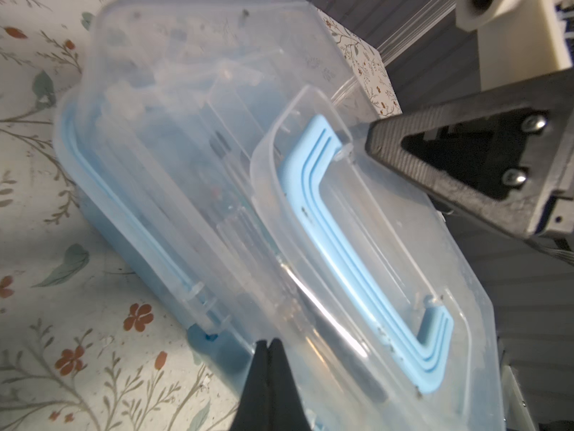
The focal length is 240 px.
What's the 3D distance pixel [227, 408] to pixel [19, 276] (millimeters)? 147 millimeters
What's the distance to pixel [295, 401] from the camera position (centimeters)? 6.5 centimeters
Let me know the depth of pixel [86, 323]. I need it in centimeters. 12.9 centimeters
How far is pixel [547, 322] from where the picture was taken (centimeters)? 55.2 centimeters
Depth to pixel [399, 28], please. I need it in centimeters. 67.0 centimeters
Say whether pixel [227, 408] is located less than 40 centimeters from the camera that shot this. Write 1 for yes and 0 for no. 1
